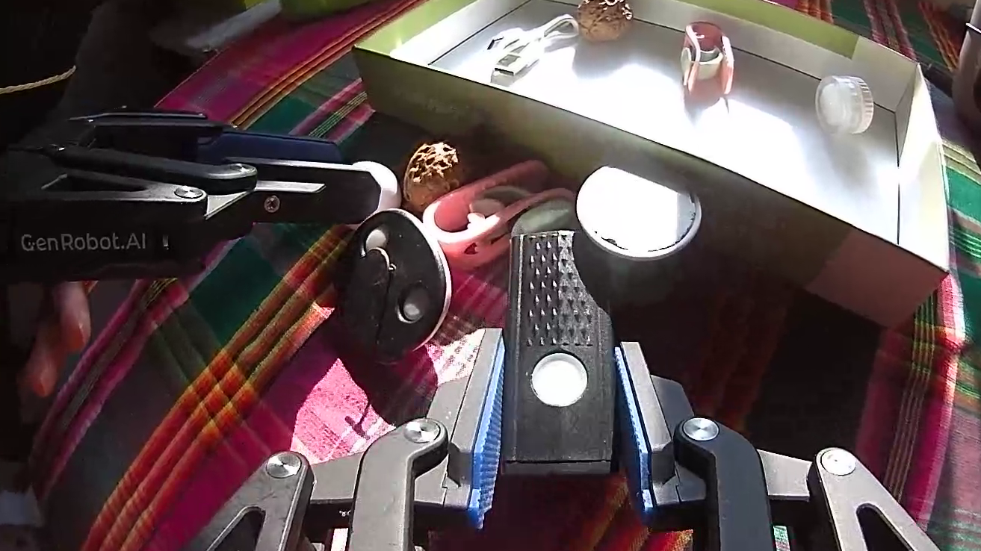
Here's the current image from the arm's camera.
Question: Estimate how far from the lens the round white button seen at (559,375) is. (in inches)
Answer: around 4.0 in

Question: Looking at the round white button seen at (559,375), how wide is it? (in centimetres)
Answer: around 1.3 cm

